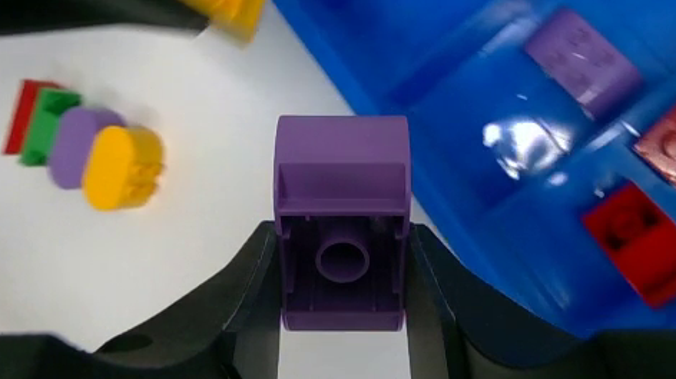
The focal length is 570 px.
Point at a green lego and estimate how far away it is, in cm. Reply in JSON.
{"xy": [53, 102], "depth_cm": 43.0}
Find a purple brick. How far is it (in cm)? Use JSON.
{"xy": [343, 168], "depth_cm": 13.0}
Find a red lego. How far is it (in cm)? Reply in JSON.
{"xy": [649, 249], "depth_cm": 25.5}
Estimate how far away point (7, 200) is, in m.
0.482
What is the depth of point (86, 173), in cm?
40.8
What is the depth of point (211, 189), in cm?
40.5
